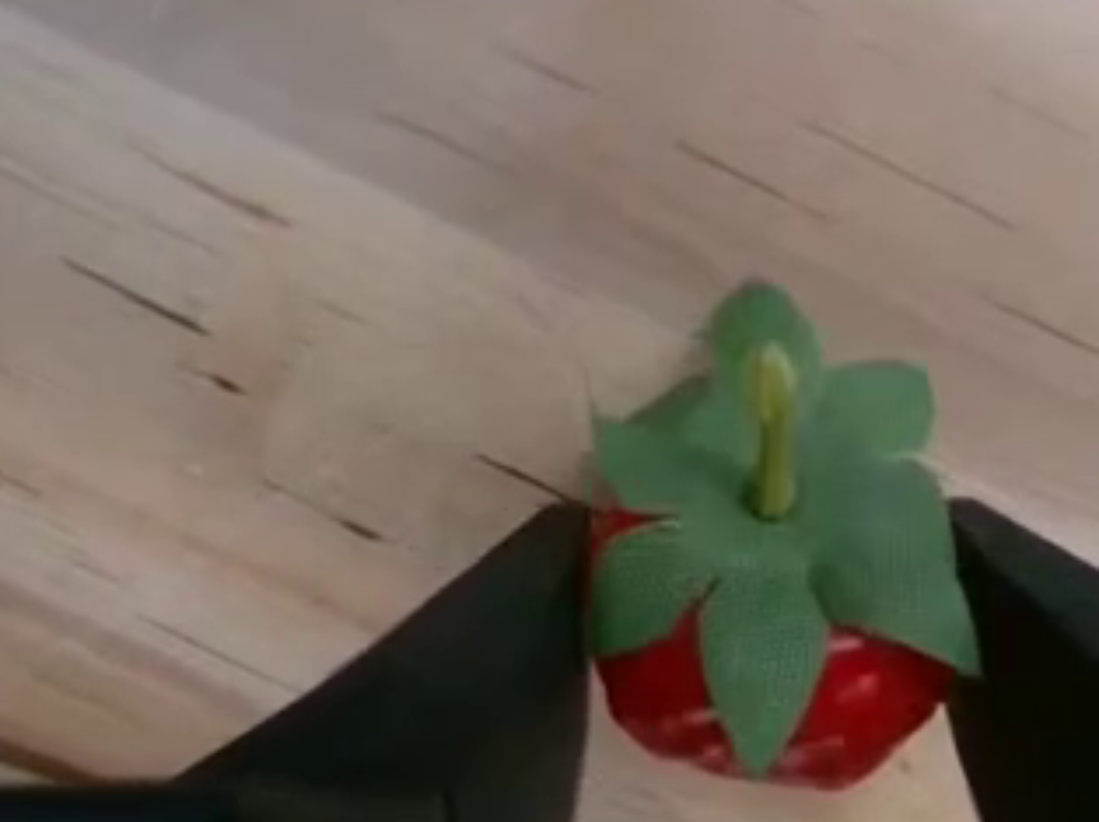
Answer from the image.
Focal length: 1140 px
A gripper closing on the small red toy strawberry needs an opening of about 3.0 cm.
